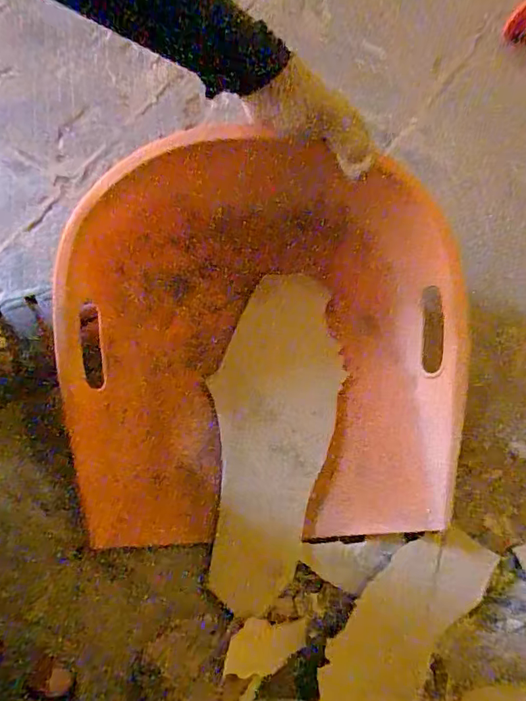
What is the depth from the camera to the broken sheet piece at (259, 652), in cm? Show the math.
Edge pixels: (228, 646), (303, 646)
Physical size across the line of sight ≈ 6.9 cm
Size in pixels = 303 - 228 = 75 px
Focal length ≈ 480 px
Distance = focal length * physical size / size in pixels = 480 * 6.9 / 75 = 44.2 cm
